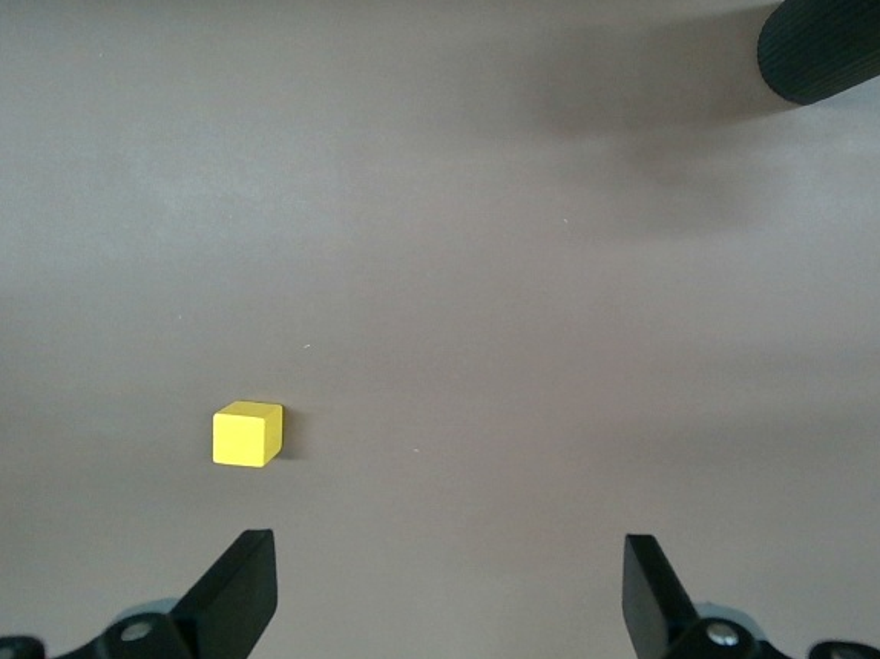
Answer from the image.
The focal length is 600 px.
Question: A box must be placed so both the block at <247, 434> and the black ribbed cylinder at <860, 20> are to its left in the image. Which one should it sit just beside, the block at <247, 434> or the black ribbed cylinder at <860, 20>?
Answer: The black ribbed cylinder.

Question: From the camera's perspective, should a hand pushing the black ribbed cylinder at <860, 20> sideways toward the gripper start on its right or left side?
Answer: Right.

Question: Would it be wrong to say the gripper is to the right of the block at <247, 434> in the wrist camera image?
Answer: No.

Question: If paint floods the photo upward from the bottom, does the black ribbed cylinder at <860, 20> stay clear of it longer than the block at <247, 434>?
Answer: Yes.

